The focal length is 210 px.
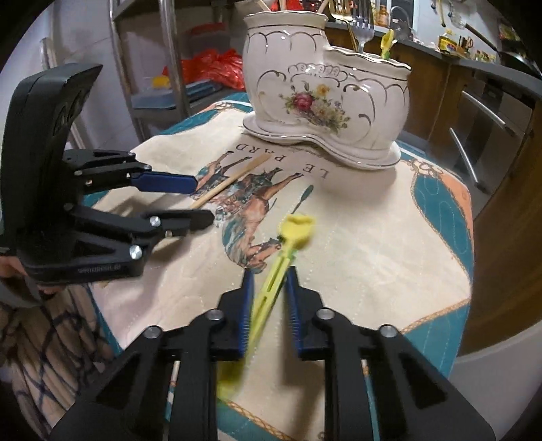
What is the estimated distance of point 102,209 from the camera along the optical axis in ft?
0.562

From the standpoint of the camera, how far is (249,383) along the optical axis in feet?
0.288

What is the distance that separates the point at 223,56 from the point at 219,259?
720mm

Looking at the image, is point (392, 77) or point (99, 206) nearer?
point (392, 77)

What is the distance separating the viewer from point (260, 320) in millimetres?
107

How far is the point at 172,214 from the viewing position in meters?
0.129

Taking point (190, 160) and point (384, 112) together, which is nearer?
point (384, 112)

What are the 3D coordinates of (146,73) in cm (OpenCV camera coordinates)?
(-48.4, -58.4, 54.0)

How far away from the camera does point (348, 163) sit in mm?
187

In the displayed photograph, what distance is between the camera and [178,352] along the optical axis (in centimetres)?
6.3

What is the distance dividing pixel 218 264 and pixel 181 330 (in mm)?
65

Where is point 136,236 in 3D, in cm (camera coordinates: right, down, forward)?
(-7.6, 0.7, 9.9)

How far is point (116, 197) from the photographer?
18.1cm

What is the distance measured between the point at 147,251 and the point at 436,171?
0.307 meters

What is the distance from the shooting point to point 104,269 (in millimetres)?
76

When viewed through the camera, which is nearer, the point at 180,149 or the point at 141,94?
the point at 180,149

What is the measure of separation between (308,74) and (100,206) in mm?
250

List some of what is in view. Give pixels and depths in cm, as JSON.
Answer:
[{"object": "yellow scoop", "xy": [287, 244], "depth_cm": 14.2}]
